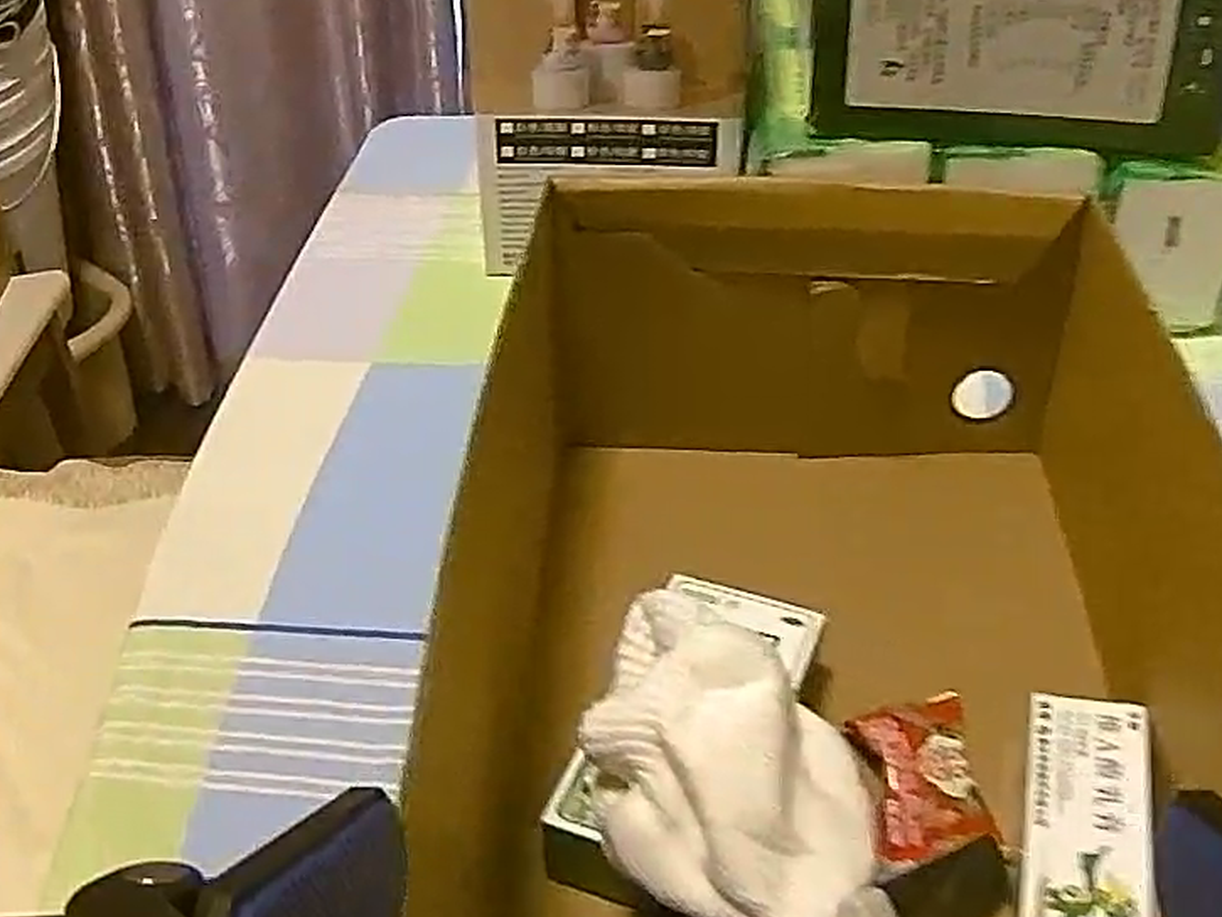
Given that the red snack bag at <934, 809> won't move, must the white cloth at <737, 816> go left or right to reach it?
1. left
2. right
2. right
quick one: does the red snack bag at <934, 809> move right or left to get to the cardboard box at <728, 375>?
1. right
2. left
2. left
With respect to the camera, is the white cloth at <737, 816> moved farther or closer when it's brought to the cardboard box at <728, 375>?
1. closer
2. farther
2. farther
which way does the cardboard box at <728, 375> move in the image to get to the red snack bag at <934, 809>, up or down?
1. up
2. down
2. down
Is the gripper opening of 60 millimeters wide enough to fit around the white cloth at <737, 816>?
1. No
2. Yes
1. No
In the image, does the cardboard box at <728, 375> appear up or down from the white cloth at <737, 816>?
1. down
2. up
2. up
